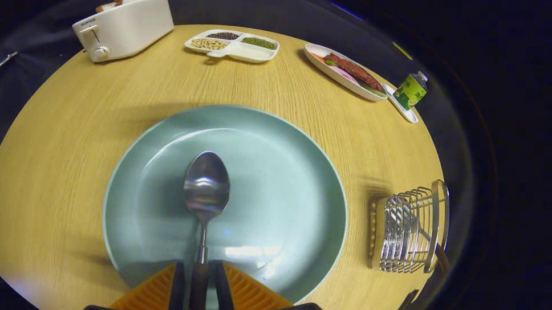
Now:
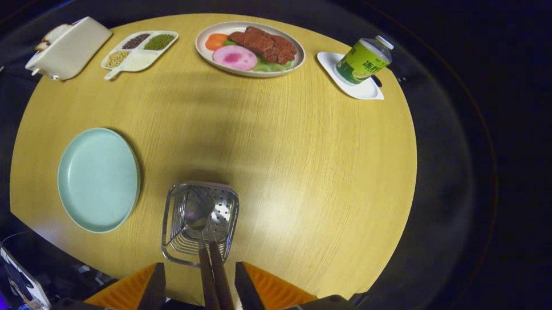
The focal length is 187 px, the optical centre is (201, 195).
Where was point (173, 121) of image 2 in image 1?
[332, 124]
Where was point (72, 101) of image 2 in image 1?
[130, 80]
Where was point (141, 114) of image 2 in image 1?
[287, 107]
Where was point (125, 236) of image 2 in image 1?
hidden
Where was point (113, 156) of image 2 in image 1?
[265, 158]
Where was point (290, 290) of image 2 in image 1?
on the gripper
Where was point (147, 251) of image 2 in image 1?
out of view
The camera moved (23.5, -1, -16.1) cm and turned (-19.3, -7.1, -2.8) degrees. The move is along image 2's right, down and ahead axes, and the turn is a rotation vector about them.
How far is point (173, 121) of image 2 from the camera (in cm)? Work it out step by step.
In image 1: (332, 124)
Lens distortion: too large to triangulate
Depth ≈ 27.5 cm
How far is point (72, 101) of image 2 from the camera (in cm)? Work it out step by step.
In image 1: (130, 80)
Lens distortion: too large to triangulate
Depth ≈ 31.0 cm
